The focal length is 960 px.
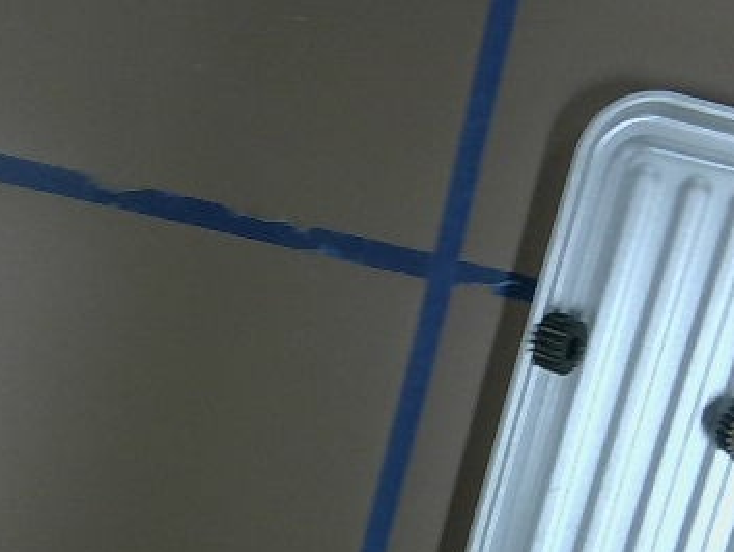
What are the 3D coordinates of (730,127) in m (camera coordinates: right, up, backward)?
(0.132, 0.054, -0.347)

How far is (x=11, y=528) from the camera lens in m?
0.377

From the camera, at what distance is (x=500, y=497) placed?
0.368 metres

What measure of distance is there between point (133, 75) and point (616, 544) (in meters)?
0.254

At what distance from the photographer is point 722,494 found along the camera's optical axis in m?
0.368

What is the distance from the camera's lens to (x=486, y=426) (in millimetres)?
368

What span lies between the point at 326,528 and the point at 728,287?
0.591 ft

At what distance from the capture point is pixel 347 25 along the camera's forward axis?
1.154ft

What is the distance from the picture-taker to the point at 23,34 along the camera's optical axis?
354mm

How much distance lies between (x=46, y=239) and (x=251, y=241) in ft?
0.246

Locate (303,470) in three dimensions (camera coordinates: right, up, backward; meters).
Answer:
(-0.024, -0.075, -0.372)

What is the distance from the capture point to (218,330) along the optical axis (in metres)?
0.366

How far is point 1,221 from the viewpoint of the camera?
36.3cm

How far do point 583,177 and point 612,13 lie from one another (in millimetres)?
59

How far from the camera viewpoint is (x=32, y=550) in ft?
1.240

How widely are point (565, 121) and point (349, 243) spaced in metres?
0.091

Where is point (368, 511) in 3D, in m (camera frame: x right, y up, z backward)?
(0.000, -0.092, -0.373)

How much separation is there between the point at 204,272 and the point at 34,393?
80mm
